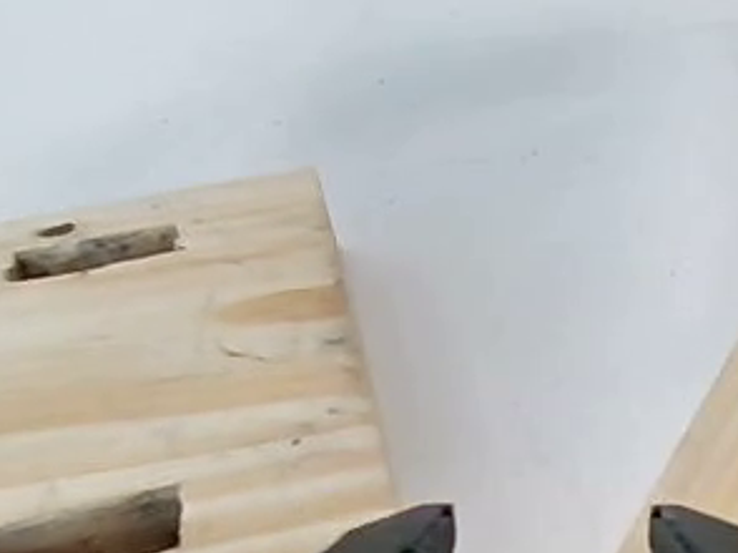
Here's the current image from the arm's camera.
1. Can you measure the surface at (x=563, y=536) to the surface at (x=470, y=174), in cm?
15.4 cm.
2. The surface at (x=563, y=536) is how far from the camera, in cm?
13.6 cm.
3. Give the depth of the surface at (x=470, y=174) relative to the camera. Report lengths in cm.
26.6 cm.
